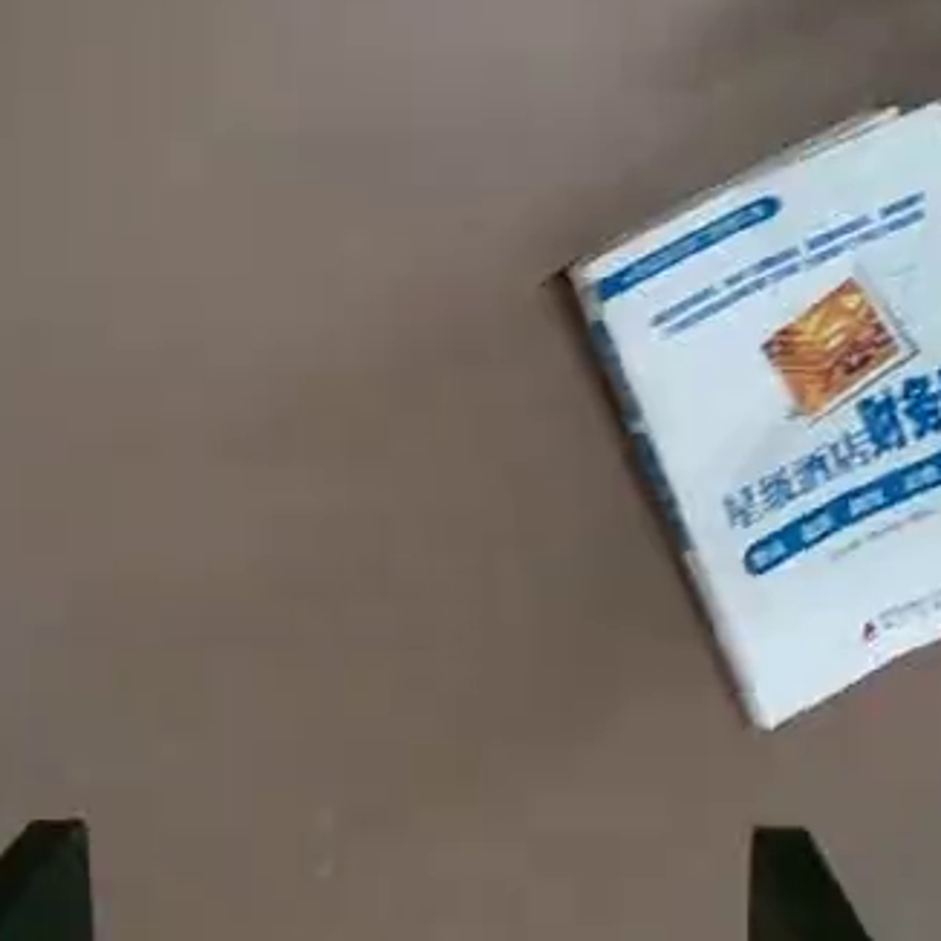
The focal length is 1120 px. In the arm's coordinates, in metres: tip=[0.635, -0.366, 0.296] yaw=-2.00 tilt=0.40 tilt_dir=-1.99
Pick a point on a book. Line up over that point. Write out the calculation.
Book: at (806, 339)
Spot straight below the gripper: (179, 523)
Offset right in the picture ~ 0.266 m
Offset up in the picture ~ 0.068 m
Picture right, in the arm's axes = (cos(yaw), sin(yaw)) = (cos(-2.00), sin(-2.00)) = (-0.416, -0.909)
Picture up, in the arm's axes = (-sin(yaw), cos(yaw)) = (0.909, -0.416)
Move = offset right * picture right + offset up * picture up = 0.266 * (-0.416, -0.909) + 0.068 * (0.909, -0.416) = (-0.049, -0.270) m
Goal = tip + move = (0.635, -0.366) + (-0.049, -0.270) = (0.586, -0.636) m
Length of the move = sqrt((-0.049)**2 + (-0.270)**2) = 0.274 m
Lined up before moving (within 0.02 m)? 0.274 >= 0.02, so no
